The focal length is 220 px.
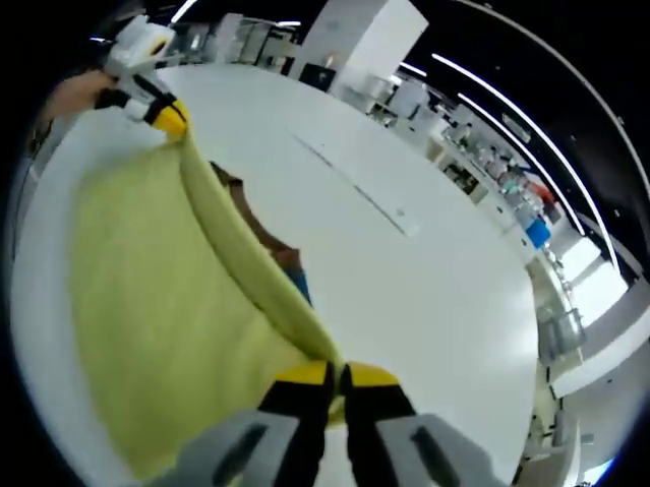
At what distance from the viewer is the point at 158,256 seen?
13.0cm

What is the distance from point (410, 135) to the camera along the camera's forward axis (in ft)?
5.83

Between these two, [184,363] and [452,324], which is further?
[452,324]

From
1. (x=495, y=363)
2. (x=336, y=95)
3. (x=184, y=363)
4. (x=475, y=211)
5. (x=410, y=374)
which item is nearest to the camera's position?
(x=184, y=363)

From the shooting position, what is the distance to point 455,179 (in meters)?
3.50

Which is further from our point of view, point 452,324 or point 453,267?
point 453,267

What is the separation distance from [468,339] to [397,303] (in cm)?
13.0

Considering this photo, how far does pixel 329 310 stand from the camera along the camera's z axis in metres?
0.18

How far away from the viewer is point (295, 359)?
0.12 meters

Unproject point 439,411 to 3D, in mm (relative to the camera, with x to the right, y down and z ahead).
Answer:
(114, 165, 140)

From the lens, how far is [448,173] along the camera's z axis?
11.598 ft

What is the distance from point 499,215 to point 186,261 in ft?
7.21

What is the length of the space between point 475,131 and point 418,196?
6148 mm

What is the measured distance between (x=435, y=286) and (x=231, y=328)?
250 millimetres

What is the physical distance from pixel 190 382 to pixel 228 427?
0.07 meters

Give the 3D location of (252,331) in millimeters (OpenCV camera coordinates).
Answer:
(-48, 57, 127)

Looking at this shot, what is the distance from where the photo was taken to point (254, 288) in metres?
0.14

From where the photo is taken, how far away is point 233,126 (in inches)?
13.23

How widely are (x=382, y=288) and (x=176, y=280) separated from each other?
0.19 meters

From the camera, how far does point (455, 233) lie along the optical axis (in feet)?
1.30

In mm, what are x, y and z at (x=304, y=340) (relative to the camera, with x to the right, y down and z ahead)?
(-13, 61, 125)

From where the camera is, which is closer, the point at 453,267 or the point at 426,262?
the point at 426,262

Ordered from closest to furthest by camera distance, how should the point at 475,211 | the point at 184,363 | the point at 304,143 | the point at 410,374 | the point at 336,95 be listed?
1. the point at 184,363
2. the point at 410,374
3. the point at 304,143
4. the point at 475,211
5. the point at 336,95
